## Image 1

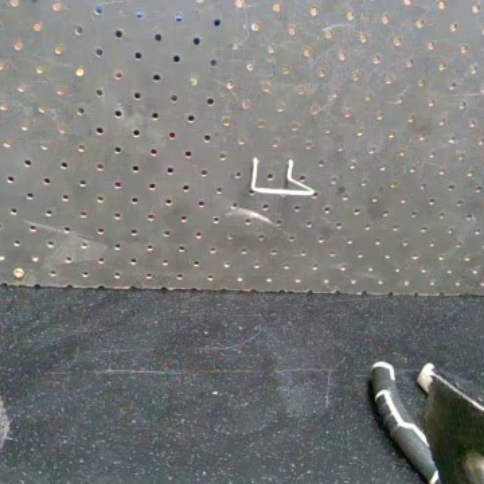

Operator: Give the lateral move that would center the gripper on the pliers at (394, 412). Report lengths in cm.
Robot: right: 11.1 centimeters
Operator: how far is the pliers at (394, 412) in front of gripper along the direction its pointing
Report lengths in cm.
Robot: approx. 13.2 centimeters
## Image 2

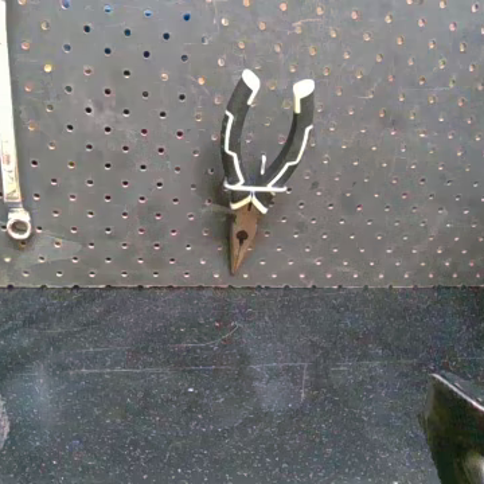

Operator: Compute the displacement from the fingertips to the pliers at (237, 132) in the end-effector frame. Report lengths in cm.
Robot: right: 0.8 centimeters, up: 1.0 centimeters and forward: 22.5 centimeters
